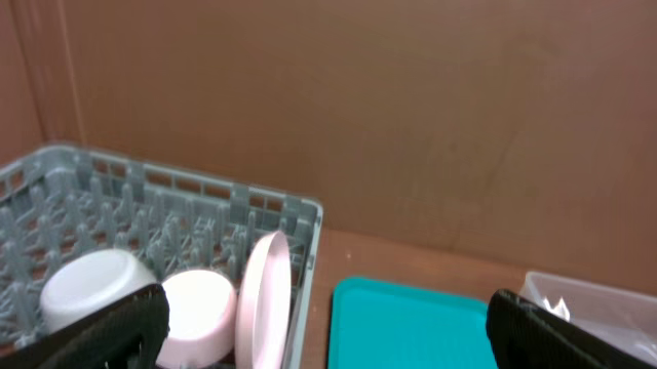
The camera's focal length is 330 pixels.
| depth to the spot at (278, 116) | 0.596 meters |
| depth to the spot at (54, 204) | 0.562 meters |
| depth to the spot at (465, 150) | 0.608 meters |
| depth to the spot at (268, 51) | 0.541 meters |
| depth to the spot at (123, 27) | 0.537 meters |
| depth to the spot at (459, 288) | 0.639 meters |
